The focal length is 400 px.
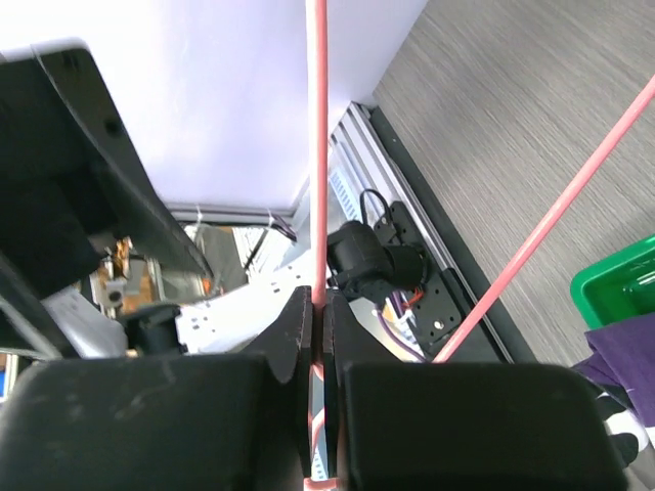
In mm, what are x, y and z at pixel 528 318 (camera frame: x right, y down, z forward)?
(211, 78, 422)

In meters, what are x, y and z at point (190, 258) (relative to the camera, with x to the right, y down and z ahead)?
(-0.054, 0.005, 0.157)

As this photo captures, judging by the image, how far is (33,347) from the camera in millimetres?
157

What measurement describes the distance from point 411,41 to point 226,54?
0.261m

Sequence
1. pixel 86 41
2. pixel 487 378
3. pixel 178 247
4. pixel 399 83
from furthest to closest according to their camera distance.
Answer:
pixel 399 83 → pixel 86 41 → pixel 178 247 → pixel 487 378

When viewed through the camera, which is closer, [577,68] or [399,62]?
[577,68]

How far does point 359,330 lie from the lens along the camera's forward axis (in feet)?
0.318

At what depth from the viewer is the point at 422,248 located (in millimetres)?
537

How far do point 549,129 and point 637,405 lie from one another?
282mm

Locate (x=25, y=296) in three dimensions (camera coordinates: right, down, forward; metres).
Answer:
(-0.103, 0.017, 0.134)

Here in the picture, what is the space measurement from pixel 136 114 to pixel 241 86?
0.514 feet

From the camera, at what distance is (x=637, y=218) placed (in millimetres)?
341

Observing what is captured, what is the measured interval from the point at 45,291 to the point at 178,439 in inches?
7.59

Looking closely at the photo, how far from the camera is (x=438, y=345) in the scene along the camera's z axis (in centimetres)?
51.5

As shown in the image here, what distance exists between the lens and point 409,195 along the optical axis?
22.71 inches

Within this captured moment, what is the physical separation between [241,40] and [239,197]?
0.318 m

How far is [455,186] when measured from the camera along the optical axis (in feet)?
1.649

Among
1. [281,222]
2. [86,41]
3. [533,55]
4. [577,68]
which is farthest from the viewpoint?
[281,222]

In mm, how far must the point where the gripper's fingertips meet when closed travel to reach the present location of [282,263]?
753

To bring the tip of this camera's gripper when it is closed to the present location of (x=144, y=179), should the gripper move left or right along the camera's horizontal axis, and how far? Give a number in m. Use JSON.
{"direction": "left", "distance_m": 0.075}

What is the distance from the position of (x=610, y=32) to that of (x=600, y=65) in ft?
0.094

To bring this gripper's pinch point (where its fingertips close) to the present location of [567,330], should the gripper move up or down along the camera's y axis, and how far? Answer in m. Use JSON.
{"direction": "down", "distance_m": 0.066}

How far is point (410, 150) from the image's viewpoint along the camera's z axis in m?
0.569

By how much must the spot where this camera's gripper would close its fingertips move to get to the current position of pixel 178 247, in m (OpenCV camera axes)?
(-0.057, -0.017, 0.010)

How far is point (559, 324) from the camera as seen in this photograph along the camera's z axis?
0.395 meters

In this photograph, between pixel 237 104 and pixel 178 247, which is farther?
pixel 237 104

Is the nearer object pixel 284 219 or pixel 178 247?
pixel 178 247
